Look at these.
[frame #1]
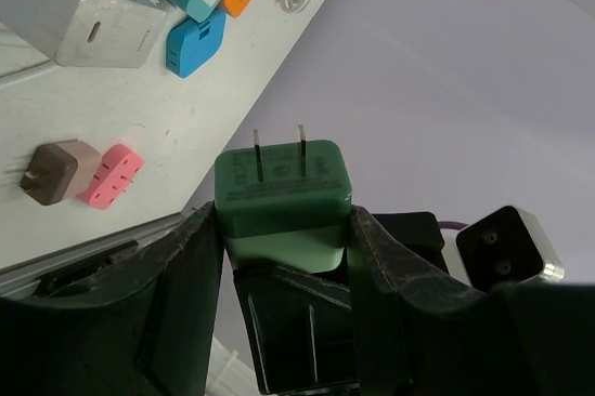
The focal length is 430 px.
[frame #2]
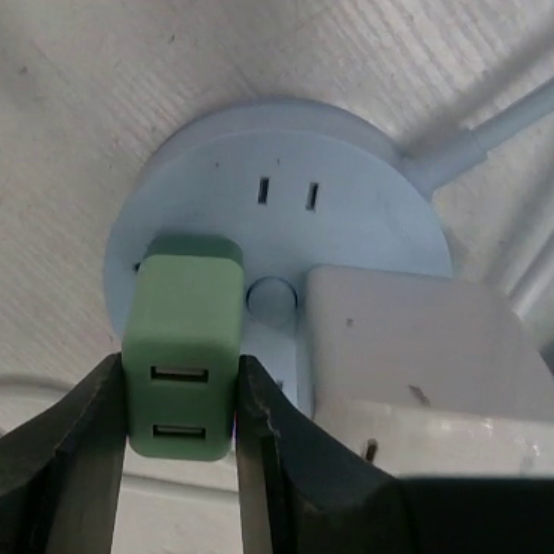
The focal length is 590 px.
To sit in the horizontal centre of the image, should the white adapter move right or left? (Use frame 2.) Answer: left
